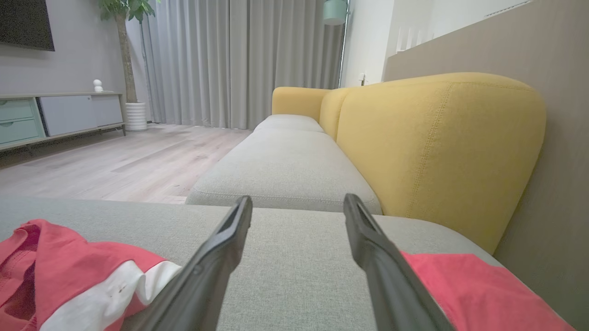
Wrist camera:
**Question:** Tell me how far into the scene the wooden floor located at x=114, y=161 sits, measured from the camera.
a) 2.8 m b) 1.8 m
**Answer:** b

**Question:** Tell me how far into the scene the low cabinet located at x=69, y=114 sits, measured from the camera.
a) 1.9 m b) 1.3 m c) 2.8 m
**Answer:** a

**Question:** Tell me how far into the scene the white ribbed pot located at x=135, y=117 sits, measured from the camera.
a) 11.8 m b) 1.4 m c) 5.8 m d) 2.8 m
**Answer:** d

